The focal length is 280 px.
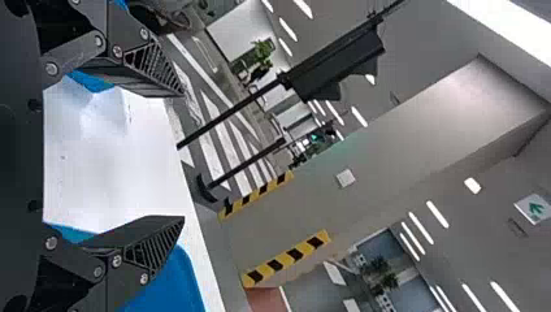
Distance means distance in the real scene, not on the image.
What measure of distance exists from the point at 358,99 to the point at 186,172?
5.06 metres

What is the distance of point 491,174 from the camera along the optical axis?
3.23 metres

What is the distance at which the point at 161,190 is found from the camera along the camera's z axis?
0.49 m

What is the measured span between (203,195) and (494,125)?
2.45 m

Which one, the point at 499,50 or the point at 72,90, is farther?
the point at 499,50

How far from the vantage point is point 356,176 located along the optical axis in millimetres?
2325

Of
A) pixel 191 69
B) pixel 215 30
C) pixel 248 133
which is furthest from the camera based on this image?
pixel 215 30

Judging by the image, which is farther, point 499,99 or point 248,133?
point 248,133

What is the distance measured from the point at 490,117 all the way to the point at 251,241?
2.13 m

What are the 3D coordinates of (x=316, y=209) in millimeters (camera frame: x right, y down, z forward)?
(300, 454, 2320)

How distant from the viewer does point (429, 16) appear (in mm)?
2724

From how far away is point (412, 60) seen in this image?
11.368ft

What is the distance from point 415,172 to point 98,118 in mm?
2189

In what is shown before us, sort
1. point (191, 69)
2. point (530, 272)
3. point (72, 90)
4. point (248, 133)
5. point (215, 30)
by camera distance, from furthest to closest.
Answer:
point (215, 30) > point (248, 133) > point (191, 69) > point (530, 272) > point (72, 90)

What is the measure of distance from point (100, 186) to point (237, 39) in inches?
341.69

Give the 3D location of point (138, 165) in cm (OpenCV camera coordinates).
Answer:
(-23.7, 1.9, 47.1)

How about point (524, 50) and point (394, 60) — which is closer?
point (524, 50)

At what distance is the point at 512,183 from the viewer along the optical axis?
2.96 m

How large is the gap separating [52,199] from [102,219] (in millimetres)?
59

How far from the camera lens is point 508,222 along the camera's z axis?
3.43m

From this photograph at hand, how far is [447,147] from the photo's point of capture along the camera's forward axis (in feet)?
7.09

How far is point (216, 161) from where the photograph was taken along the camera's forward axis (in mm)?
3468

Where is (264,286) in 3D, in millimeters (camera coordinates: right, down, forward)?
(-139, 1188, 2530)
